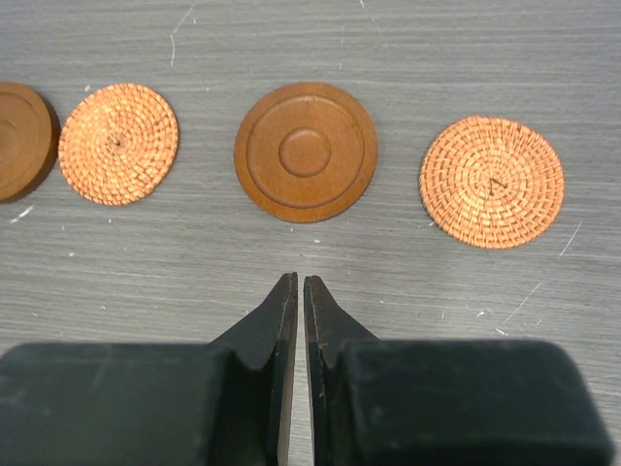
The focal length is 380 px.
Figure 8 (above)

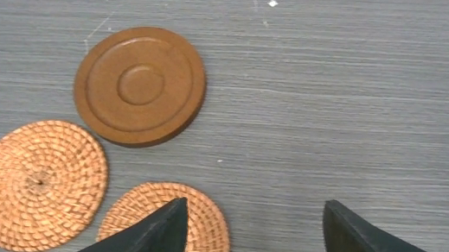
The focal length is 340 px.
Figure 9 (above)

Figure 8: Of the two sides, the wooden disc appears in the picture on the left.
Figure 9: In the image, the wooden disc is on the left.
